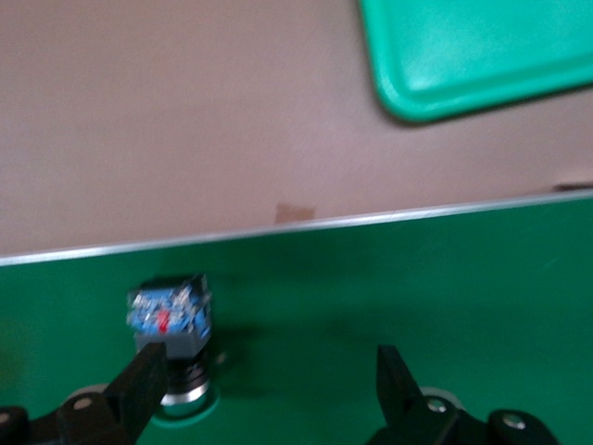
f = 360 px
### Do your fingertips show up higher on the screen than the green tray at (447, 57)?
no

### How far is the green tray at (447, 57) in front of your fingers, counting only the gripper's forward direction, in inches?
4.0 in

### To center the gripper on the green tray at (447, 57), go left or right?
right

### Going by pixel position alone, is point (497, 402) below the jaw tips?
yes

